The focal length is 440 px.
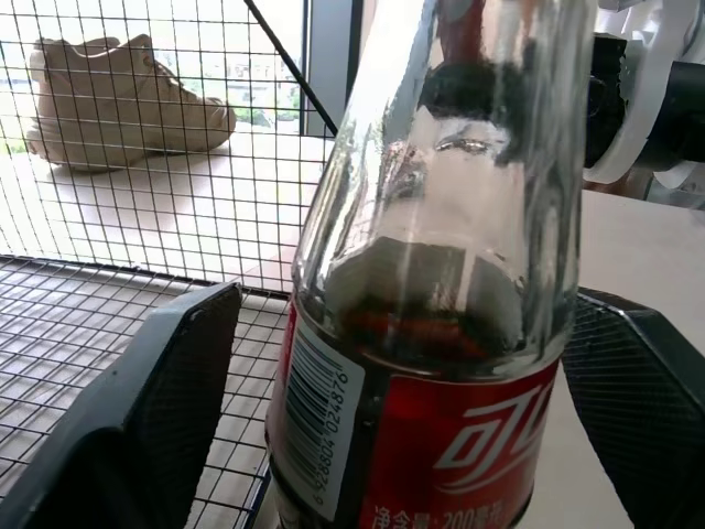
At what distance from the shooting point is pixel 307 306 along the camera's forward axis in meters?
0.069

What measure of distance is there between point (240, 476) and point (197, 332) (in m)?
0.106

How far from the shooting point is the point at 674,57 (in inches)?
5.65

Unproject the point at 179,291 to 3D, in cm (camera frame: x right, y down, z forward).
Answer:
(-10.6, 1.8, 26.7)

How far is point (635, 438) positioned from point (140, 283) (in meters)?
0.270

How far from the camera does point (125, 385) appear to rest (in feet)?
0.195

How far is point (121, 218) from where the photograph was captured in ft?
1.144

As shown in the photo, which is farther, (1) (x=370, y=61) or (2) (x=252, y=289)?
(2) (x=252, y=289)

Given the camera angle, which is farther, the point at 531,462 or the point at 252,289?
the point at 252,289

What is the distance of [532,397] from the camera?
6.7 cm

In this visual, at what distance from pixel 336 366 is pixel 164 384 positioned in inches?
0.99

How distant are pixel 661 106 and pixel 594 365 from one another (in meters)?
0.119

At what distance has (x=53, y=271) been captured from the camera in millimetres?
277

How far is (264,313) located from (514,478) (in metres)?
0.196

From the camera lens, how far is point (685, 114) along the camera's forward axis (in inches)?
5.87

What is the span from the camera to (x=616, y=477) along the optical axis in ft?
0.234

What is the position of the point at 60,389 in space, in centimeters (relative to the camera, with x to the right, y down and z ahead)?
(-12.6, 5.6, 18.7)

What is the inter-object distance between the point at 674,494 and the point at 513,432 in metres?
0.022

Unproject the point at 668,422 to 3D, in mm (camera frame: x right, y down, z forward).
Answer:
(45, 23, 61)

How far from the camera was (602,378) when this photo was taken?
0.246 ft

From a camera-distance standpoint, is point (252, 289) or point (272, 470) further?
point (252, 289)
